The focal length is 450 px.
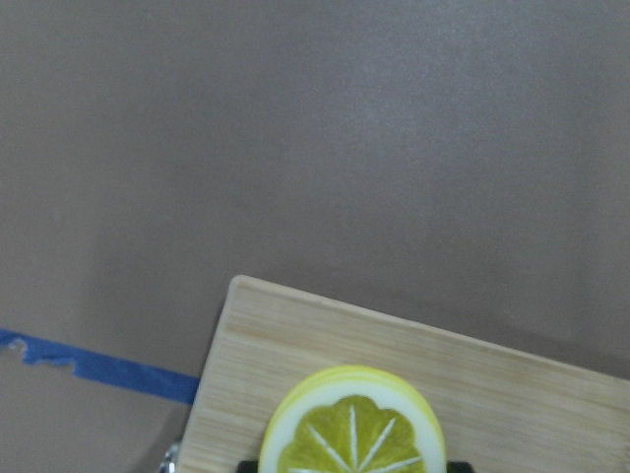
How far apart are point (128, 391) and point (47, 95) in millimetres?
121

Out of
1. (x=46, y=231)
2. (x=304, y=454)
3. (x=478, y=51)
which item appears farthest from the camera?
(x=478, y=51)

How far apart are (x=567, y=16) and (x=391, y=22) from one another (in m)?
0.080

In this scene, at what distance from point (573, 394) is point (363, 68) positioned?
5.88 inches

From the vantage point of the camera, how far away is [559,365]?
0.538 feet

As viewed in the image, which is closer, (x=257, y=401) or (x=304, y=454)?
(x=304, y=454)

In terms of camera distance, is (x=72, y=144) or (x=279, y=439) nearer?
(x=279, y=439)

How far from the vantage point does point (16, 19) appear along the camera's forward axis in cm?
18.6

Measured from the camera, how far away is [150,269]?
17.6cm

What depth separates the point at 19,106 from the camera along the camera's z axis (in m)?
0.181

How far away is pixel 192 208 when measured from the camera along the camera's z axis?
18.0 centimetres

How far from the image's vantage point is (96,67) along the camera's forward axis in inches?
7.29

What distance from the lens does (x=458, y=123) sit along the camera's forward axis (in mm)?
191

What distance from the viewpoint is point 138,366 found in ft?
0.559

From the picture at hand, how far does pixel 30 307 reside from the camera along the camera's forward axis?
6.73 inches

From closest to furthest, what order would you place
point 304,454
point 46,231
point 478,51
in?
1. point 304,454
2. point 46,231
3. point 478,51

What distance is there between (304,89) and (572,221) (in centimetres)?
12.4

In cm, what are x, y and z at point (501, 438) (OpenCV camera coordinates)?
(6.5, 7.1, 15.9)

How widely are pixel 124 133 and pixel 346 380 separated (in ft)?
0.421

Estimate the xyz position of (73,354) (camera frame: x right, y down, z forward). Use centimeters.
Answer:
(-9.1, 4.4, 17.0)

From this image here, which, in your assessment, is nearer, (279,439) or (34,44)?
(279,439)

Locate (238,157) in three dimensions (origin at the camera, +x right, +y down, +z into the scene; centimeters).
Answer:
(-3.1, -3.1, 18.4)

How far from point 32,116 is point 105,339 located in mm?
93
